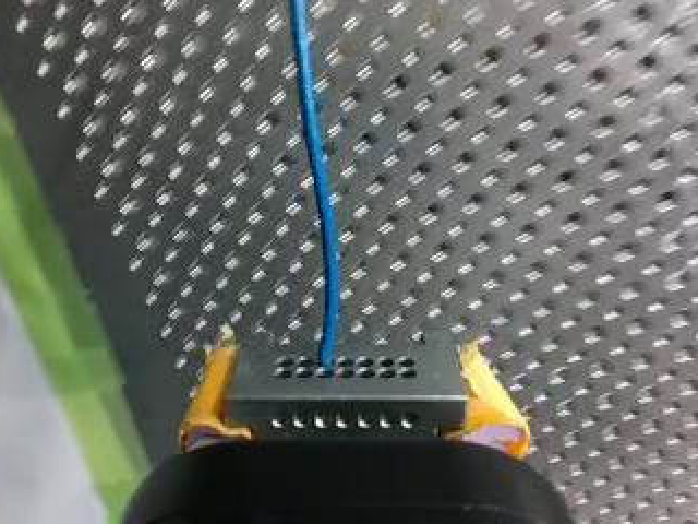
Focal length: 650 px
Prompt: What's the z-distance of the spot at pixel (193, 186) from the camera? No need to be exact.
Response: 31 cm

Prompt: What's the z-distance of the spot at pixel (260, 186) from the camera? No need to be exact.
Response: 31 cm

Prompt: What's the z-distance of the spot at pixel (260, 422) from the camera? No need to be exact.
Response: 11 cm

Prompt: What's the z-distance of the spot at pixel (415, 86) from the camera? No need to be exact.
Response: 29 cm

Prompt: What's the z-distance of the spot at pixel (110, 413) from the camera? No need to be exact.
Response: 37 cm

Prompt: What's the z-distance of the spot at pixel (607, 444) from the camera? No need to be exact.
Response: 35 cm

